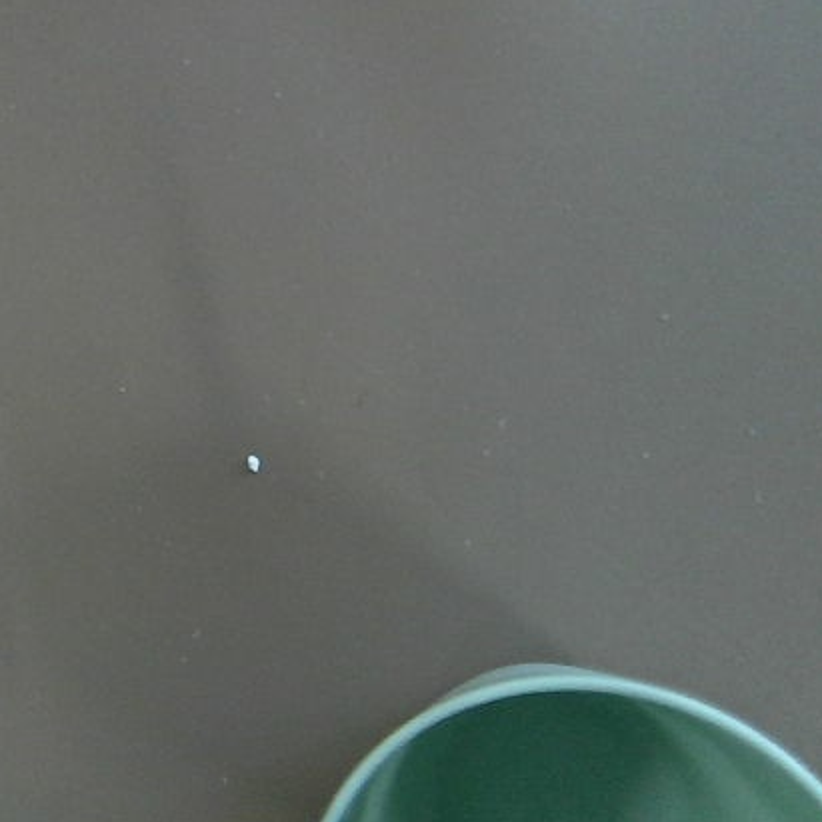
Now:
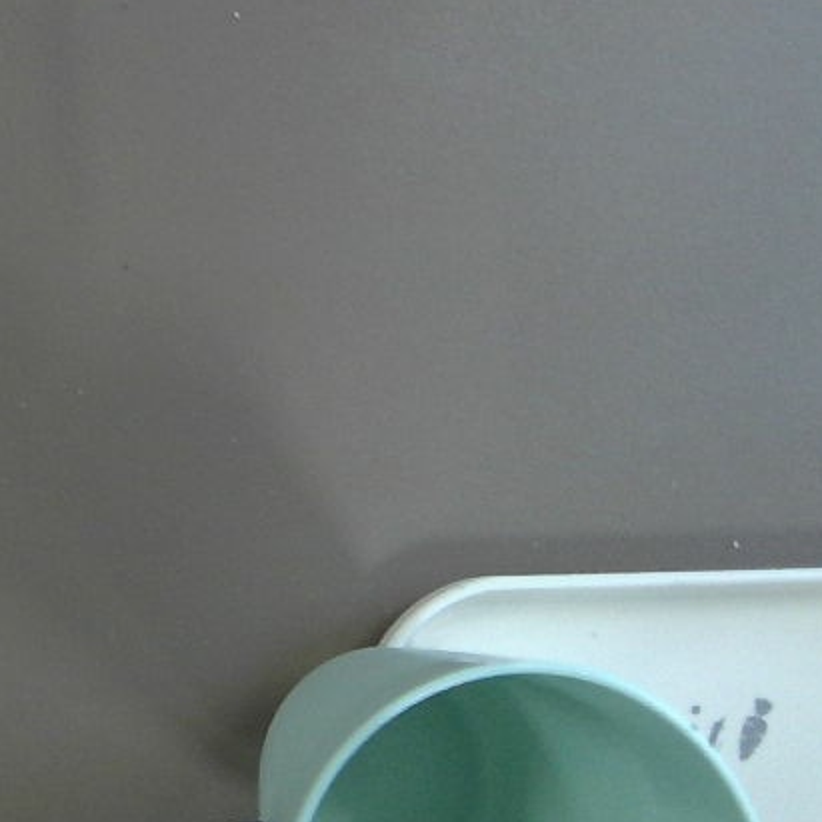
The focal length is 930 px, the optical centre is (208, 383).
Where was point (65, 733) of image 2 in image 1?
out of view
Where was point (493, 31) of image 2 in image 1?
out of view
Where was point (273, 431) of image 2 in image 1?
out of view
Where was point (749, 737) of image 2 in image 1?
out of view
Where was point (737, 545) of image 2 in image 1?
out of view
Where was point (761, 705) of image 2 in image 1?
out of view
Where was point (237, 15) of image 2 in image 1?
out of view
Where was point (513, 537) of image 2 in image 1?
out of view
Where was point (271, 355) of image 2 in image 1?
out of view
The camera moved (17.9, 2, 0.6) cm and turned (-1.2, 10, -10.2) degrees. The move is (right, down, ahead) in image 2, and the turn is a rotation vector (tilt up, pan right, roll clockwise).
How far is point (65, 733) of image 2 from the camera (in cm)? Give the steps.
In image 1: out of view, so can't triangulate
Depth by eye ~ 22.6 cm
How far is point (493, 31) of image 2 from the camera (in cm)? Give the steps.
In image 1: out of view, so can't triangulate
Depth by eye ~ 24.3 cm
